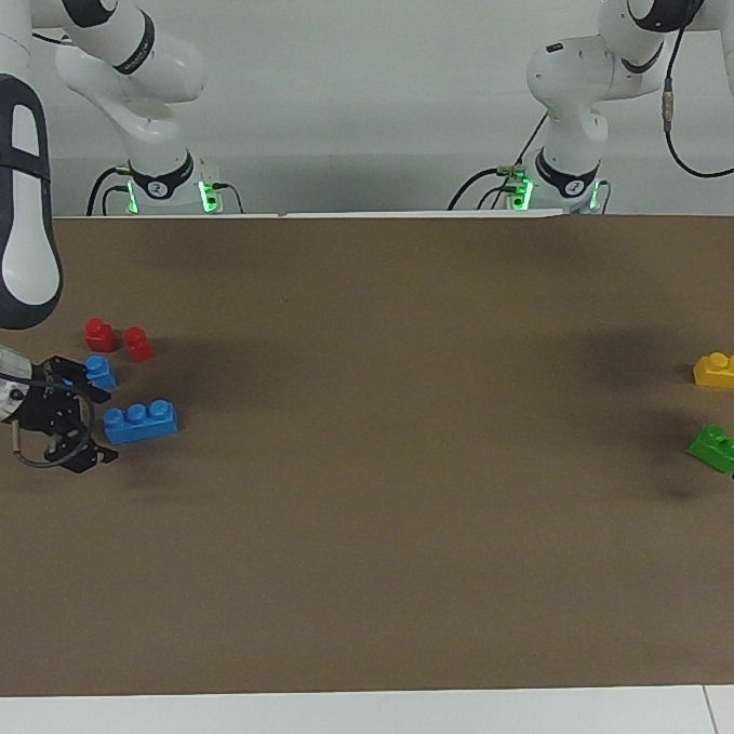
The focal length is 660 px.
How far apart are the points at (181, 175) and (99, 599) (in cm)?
79.2
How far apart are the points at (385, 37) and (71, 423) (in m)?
1.236
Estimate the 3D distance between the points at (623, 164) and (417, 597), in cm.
157.4
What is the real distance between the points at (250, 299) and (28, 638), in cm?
57.9
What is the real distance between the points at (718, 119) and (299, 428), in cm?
157.4
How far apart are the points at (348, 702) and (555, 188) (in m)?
1.001
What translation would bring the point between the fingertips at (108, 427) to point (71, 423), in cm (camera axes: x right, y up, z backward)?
-1.3, 1.6, 8.3
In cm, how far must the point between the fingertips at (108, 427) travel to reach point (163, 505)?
13.0
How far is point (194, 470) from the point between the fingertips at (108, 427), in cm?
13.1
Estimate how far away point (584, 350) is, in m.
1.074
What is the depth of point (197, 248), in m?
1.194
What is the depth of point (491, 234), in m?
1.228
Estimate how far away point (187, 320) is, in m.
1.100
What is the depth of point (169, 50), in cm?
107.0
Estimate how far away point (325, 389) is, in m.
1.024
